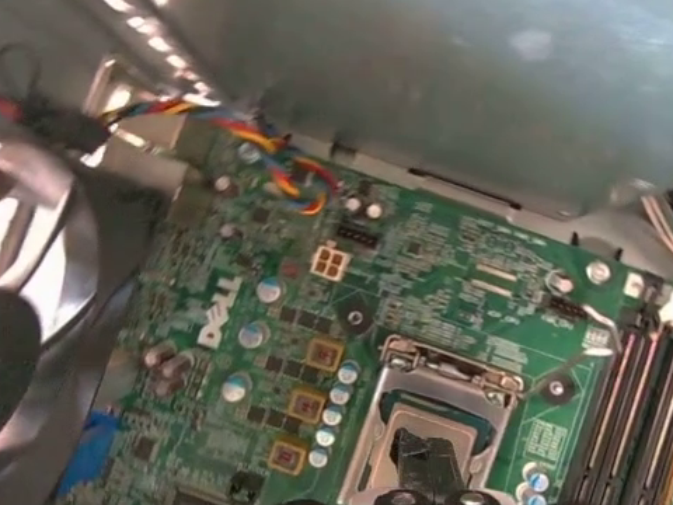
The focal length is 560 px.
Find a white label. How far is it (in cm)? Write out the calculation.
Position in the image: (218, 313)
Edge pixels: (206, 347), (230, 280)
Size in pixels = sqrt((230 - 206)^2 + (347 - 280)^2) = 71 px
Physical size ≈ 2.5 cm
Distance = focal length * physical size / size in pixels = 560 * 2.5 / 71 = 19.7 cm
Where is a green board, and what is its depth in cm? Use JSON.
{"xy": [439, 248], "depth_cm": 19.9}
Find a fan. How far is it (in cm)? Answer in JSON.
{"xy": [21, 376], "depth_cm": 11.2}
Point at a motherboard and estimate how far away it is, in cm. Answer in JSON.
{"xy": [289, 337], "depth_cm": 19.6}
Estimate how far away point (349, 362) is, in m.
0.194
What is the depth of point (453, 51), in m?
0.097
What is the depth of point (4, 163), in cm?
12.2
